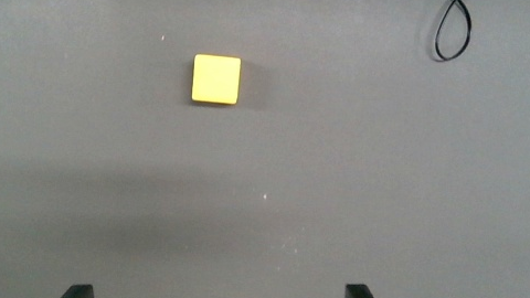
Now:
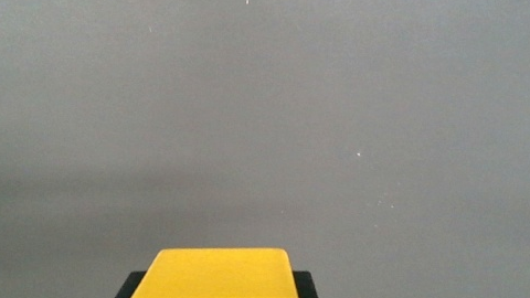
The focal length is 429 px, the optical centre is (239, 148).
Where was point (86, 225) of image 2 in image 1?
out of view
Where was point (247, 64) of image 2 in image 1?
[159, 98]
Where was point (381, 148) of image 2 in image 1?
[286, 192]
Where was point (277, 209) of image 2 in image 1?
[181, 243]
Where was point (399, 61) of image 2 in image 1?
[308, 109]
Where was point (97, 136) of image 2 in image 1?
[6, 154]
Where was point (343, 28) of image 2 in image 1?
[255, 72]
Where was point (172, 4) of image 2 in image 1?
[89, 33]
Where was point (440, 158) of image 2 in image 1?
[343, 207]
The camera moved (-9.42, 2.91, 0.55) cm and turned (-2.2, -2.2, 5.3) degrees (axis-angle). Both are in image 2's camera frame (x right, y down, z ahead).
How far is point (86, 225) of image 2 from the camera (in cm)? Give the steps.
Same point in image 1: out of view, so can't triangulate
Estimated depth ~ 58.1 cm
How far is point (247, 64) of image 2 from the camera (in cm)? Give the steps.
Same point in image 1: (159, 98)
Lens distortion: small
With the camera's turn undone = (159, 98) rotated by (2.2, 2.2, -5.3) degrees = (171, 88)
Shift in x = 171 - 247 = -76 px
Pixels from centre = 171 - 239 = -68 px
Depth = (focal length * move right - pixels from centre * move ahead) / shift = (429 * (-9.42) - (-68) * 0.55) / (-76) = (-4041.18 - (-37.4)) / (-76) = -4003.78 / (-76) = 52.7 cm
